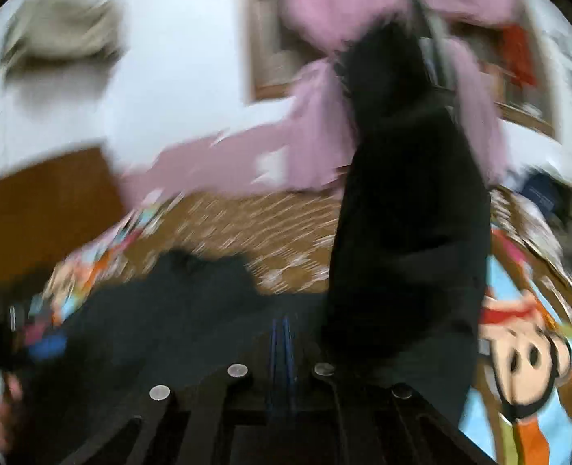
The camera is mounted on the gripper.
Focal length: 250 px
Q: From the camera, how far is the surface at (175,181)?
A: 116.3 centimetres.
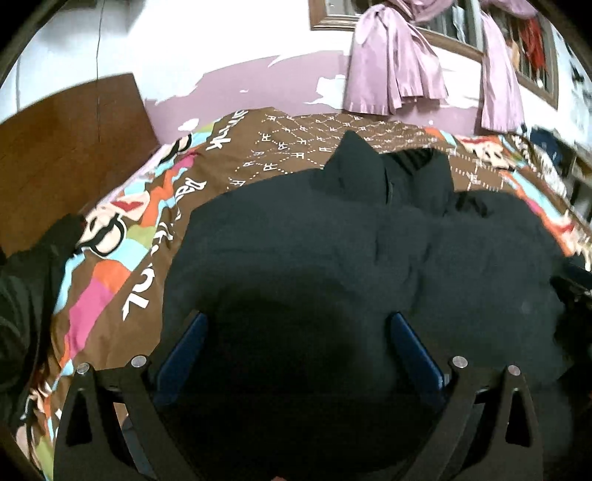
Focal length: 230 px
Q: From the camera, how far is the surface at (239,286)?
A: 13.8 centimetres.
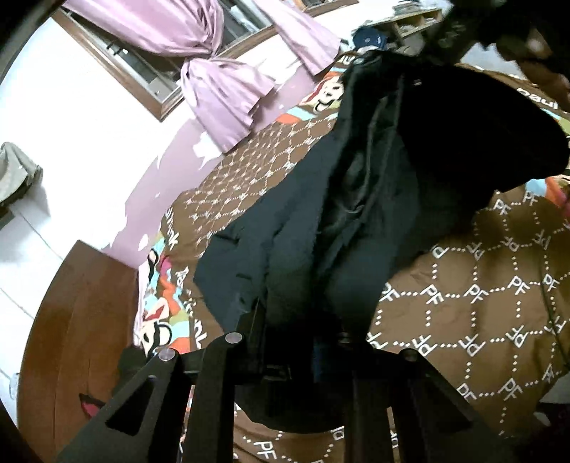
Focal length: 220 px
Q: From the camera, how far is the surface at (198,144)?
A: 104.0 centimetres.
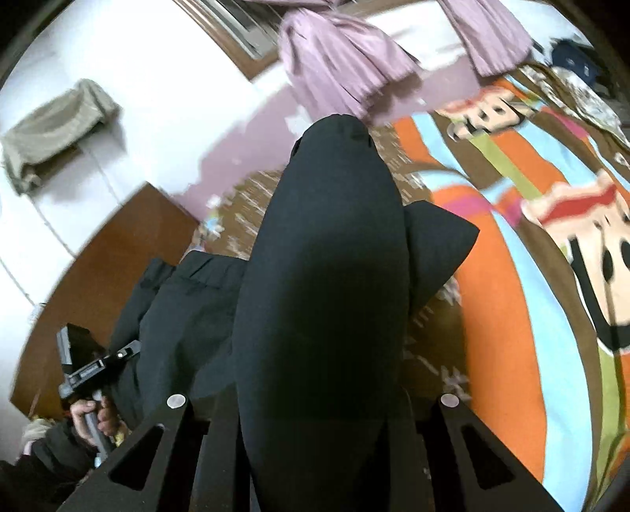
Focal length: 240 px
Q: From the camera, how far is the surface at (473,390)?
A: 14.6 centimetres.
